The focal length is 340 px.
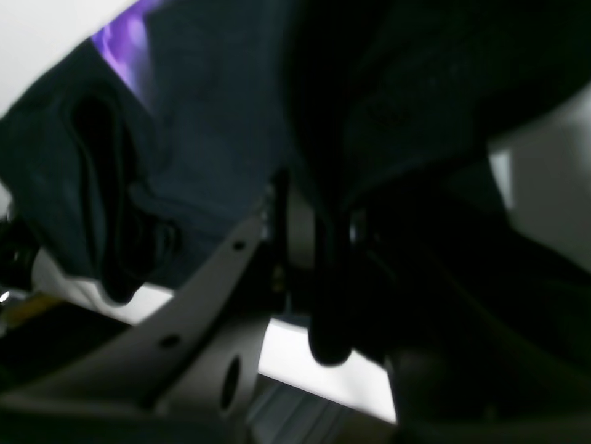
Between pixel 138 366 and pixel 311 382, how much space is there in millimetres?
223

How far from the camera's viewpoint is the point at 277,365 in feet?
0.876

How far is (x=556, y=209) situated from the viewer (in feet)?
0.431

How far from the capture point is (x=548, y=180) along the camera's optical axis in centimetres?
12.8

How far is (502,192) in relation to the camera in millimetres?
133

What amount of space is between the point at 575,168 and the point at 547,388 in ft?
0.371

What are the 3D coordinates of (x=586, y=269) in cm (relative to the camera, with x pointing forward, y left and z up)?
(13.4, -12.4, -2.0)

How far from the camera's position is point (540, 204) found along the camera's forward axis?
13.3 cm

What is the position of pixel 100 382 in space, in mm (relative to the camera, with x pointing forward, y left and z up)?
(53, 29, -24)

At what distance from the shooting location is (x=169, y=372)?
53 mm

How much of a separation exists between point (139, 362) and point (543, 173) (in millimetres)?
149

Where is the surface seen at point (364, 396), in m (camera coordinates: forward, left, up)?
(0.225, -0.047, -0.118)

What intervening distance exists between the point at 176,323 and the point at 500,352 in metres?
0.057

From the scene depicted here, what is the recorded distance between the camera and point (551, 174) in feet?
0.414

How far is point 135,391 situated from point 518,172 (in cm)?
14.6

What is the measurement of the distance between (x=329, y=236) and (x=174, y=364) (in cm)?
5.4

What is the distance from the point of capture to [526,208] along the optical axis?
13.5 centimetres
